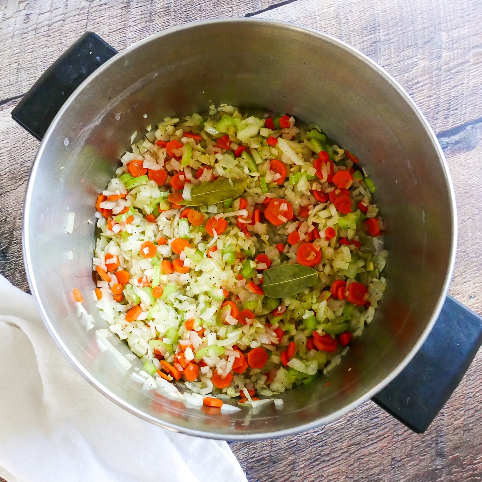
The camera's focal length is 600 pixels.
Please tell me whether the point at column 328, row 91 or the pot rim at column 272, row 433 is farther from the camera.
The point at column 328, row 91 is the more distant one.

depth from camera for the point at column 16, row 293
About 46.1 cm from the camera.

how far away is the sauteed vegetable mixture at column 238, row 251 from the camera in this shot
Looks like 44.9 cm.

Please tell me the depth of the bay leaf at column 214, row 192 as seen from the camera.
It's about 44.8 cm away.

Q: distance between the sauteed vegetable mixture at column 238, row 251 and the bay leaf at column 214, row 192?
Estimated: 4.7 cm.

Find the distance between the black pot handle at column 60, row 82 and the camera.
The depth is 40.0 cm.

